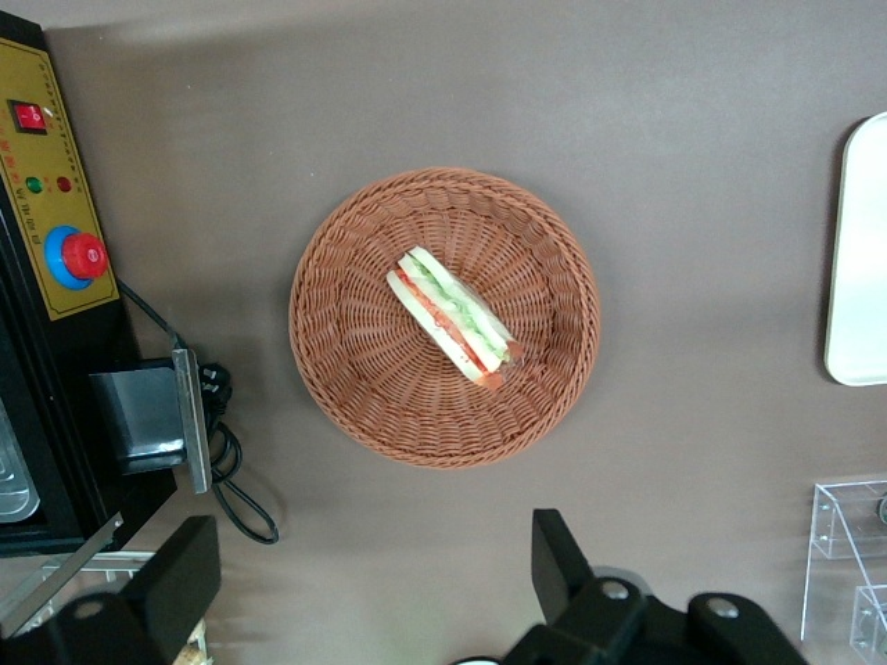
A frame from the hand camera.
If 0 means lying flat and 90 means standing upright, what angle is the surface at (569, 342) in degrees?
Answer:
About 64°.
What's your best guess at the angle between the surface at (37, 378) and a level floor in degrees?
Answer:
About 52°.
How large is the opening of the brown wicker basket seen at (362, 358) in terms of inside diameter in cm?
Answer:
About 27.2 cm.
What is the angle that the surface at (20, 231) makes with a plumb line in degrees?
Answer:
About 0°.
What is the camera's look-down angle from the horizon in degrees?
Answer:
About 73°.
